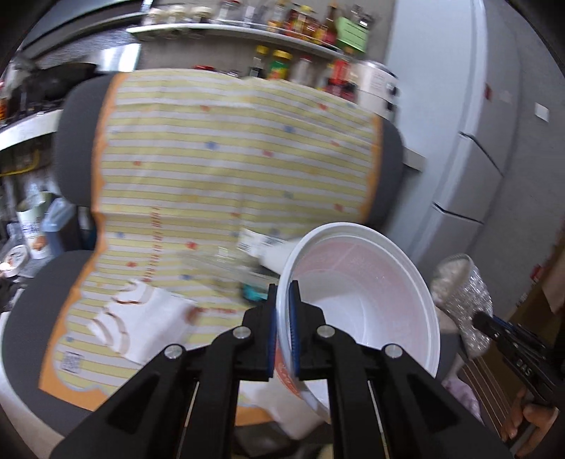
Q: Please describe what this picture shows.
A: A black gripper holds a round white dish in front of a table covered with a striped cloth, with a crumpled white cloth on the table, a shelf of jars and bottles above, and a hand holding another black device at the right.
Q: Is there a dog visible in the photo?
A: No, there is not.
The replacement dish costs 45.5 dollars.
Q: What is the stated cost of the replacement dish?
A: 45.5 dollars
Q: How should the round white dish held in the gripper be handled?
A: Keep a steady, gentle grip near its rim and lower it slowly onto a clear, flat surface.
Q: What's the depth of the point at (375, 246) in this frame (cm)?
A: 16.8
